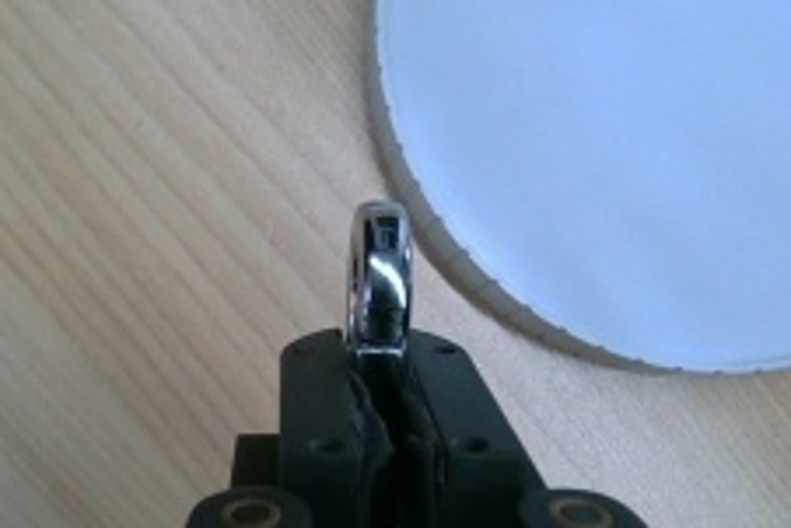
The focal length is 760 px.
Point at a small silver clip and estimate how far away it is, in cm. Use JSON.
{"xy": [379, 284], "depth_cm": 9.7}
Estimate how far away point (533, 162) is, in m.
0.185
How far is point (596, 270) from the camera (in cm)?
18.4
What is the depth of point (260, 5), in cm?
19.8
